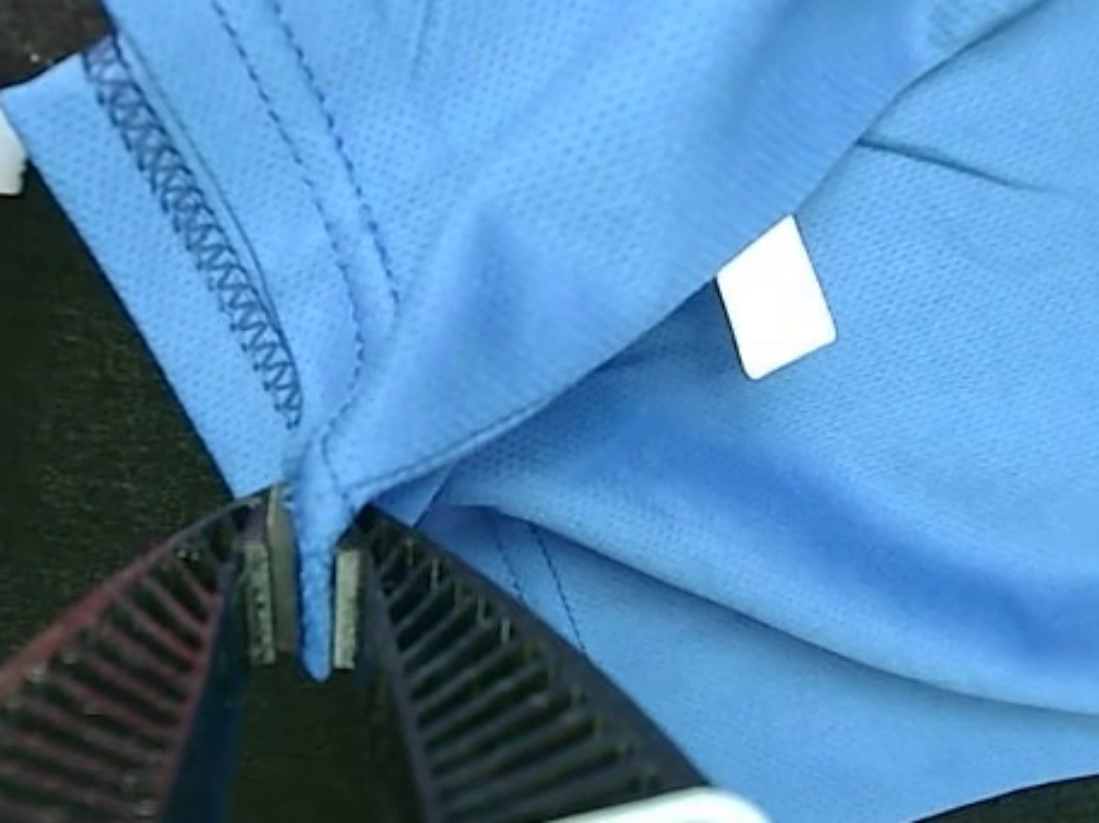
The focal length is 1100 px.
Q: How wide should I open the fingers to get around the small white label near (774, 298)? Answer in centimeters. Digits only.
A: 1.3
Q: Depth reading at the small white label near (774, 298)? Answer in centimeters. Digits only.
A: 15.3
